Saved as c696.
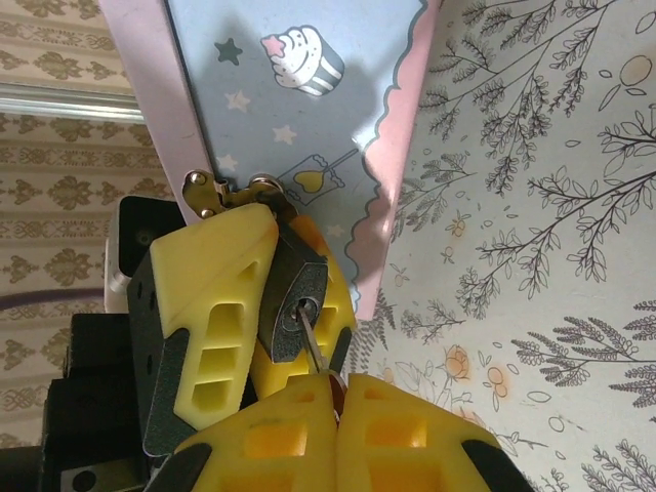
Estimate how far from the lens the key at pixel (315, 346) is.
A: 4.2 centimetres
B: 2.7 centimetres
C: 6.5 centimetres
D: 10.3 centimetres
D
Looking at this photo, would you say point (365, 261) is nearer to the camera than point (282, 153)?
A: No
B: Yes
A
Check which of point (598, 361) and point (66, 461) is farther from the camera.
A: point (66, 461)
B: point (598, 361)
B
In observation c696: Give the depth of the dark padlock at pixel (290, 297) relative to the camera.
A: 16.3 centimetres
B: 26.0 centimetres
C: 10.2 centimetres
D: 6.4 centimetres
C
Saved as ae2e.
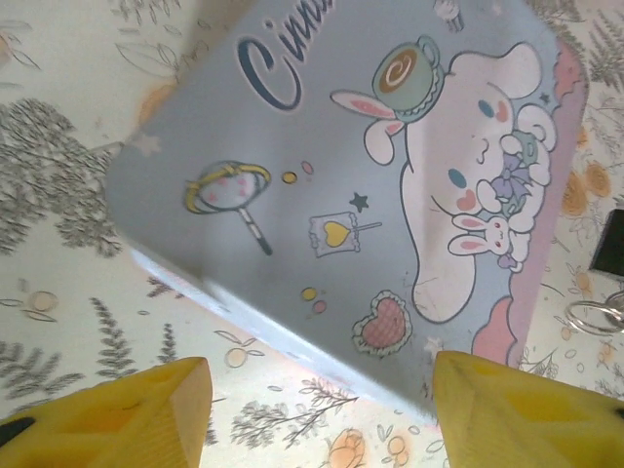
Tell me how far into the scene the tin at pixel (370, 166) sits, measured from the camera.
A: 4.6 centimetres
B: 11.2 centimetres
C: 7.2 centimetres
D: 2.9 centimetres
B
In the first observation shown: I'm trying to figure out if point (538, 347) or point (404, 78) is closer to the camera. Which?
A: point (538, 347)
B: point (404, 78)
B
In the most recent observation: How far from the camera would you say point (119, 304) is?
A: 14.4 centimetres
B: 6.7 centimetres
A
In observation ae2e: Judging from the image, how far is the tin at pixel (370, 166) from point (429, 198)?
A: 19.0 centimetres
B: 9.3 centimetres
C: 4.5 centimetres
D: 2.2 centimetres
D
